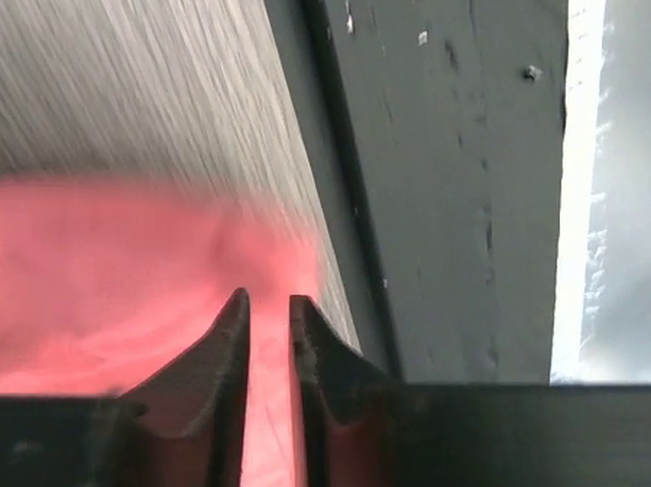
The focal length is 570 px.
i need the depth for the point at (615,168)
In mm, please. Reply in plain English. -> Approximately 305 mm.
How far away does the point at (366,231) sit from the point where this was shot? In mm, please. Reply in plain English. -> Somewhere near 248 mm.
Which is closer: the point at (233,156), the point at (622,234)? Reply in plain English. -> That's the point at (233,156).
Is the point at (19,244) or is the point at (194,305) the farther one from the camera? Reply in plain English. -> The point at (194,305), it's more distant.
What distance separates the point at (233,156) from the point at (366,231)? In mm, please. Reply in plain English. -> That's roughly 74 mm.
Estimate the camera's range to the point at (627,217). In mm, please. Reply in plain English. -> Around 335 mm.
